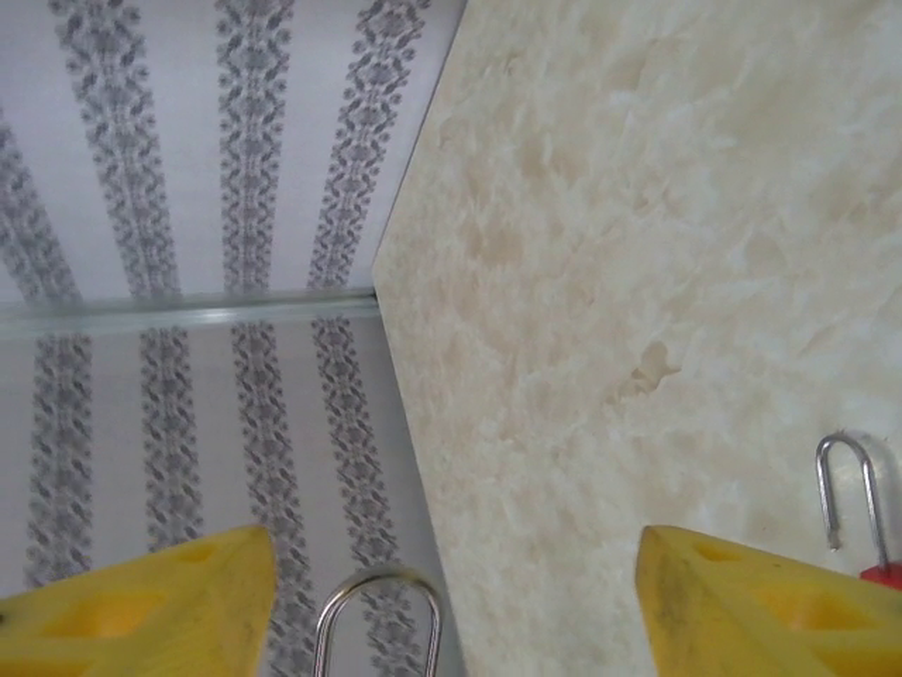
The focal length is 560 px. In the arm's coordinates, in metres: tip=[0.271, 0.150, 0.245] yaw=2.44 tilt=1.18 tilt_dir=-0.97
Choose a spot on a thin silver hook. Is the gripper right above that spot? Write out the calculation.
Thin silver hook: at (828, 501)
Going straight down, the gripper lands: right of the image
Gap right in the image ≈ -0.077 m
Gap up in the image ≈ -0.076 m
Image right, in the arm's axes = (cos(yaw), sin(yaw)) = (cos(2.44), sin(2.44)) = (-0.764, 0.645)
Image up, in the arm's axes = (-sin(yaw), cos(yaw)) = (-0.645, -0.764)
Move = gap right × image right + gap up × image up = -0.077 × (-0.764, 0.645) + (-0.076) × (-0.645, -0.764) = (0.108, 0.008) m
Goal = tip + move = (0.271, 0.150) + (0.108, 0.008) = (0.379, 0.158) m
Distance to move = √(0.108² + 0.008²) = 0.108 m
Lined up (within 0.02 m)? 0.108 ≥ 0.02, so no
